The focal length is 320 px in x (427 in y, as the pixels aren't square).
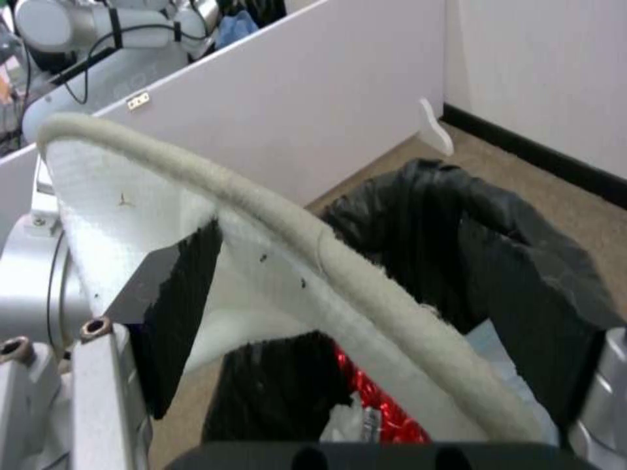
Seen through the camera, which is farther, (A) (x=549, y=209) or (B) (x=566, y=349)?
(A) (x=549, y=209)

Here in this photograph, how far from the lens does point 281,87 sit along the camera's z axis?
0.83 meters

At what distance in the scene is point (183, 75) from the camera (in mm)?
715

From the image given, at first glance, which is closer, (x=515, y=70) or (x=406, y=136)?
(x=515, y=70)

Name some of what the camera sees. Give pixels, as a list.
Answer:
- slipper [196, 215]

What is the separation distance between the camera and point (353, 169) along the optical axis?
3.371 feet

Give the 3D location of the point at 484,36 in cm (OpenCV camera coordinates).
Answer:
(47.9, -42.1, 90.3)

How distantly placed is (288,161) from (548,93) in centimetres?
68.8

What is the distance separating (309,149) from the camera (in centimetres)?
93.2

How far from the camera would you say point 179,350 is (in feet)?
0.32

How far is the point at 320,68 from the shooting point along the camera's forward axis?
33.93 inches

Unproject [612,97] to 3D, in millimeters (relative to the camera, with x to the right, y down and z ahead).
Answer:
(650, -225, 702)

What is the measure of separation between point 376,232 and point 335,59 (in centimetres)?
71.0

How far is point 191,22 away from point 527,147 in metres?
1.03

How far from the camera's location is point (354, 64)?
90.5cm

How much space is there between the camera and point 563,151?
83.0 centimetres

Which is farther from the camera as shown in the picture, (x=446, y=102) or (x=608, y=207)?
(x=446, y=102)

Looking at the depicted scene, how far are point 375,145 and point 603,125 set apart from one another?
55.6 centimetres
